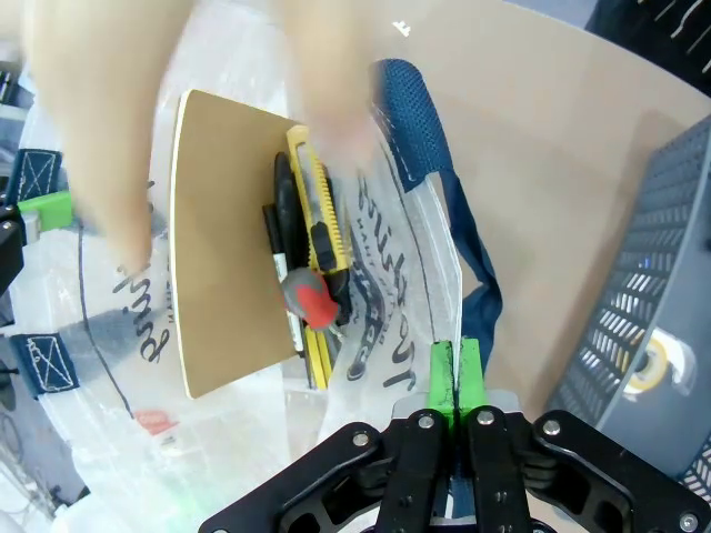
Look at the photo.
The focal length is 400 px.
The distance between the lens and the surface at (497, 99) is 35.0 cm.
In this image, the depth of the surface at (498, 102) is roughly 35.1 cm.
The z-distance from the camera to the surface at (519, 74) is 34.6 cm.
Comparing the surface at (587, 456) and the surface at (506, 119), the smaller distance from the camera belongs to the surface at (587, 456).
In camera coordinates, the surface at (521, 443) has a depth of 9.2 cm.
